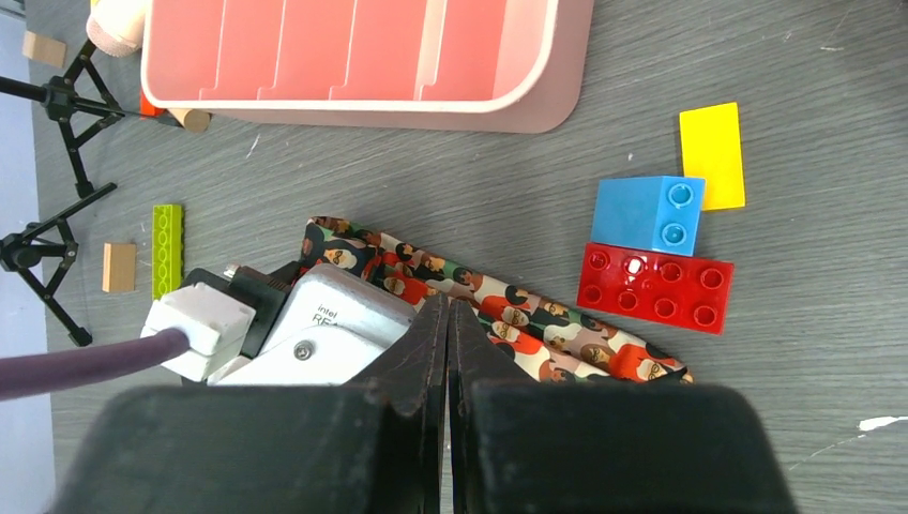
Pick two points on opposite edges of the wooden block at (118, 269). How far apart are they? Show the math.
Physical span ≈ 5.0 cm
Endpoints: (118, 291), (120, 243)
Span in the image = √((120 - 118)² + (291 - 243)²) = 48 px
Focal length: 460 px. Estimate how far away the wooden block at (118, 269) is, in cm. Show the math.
Distance = focal length · physical span / span in the image = 460 · 5.0 / 48 = 47.9 cm
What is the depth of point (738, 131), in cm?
21.6
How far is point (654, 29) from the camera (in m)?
0.245
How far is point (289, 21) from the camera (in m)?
0.290
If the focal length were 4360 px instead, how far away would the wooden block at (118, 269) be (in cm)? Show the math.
Distance = focal length · physical span / span in the image = 4360 · 5.0 / 48 = 454.2 cm
